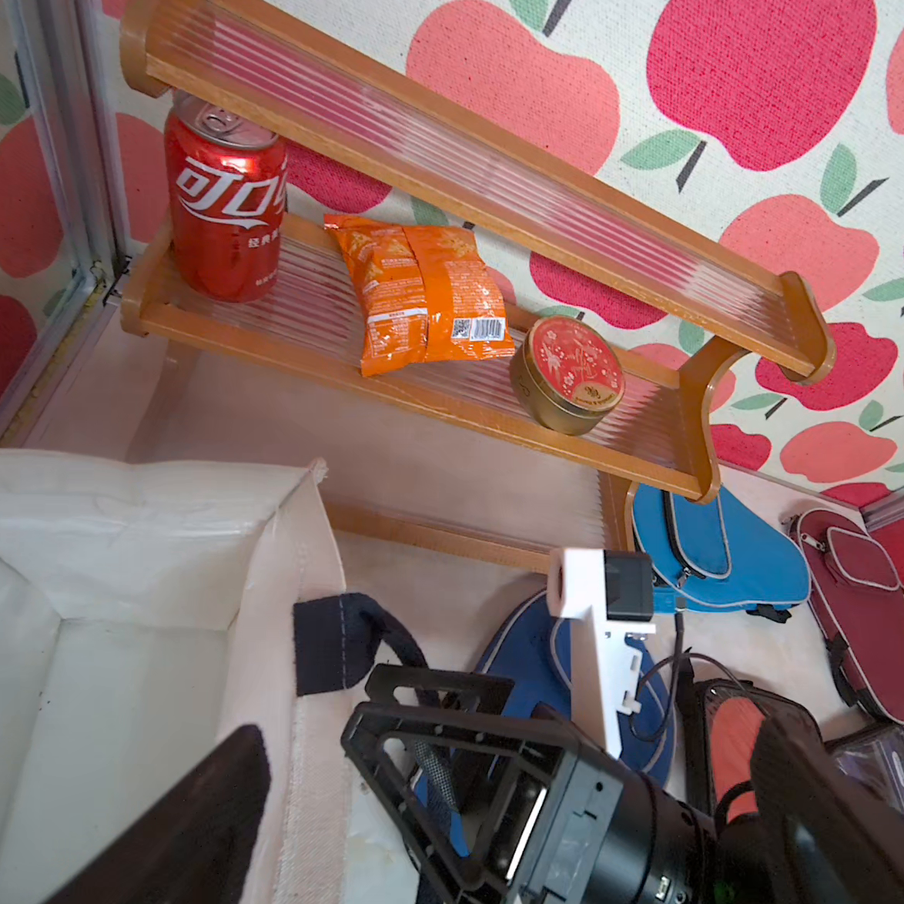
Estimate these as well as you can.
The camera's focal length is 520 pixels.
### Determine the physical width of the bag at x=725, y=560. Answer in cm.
approx. 15.9 cm

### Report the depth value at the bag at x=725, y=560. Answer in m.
approx. 0.628 m

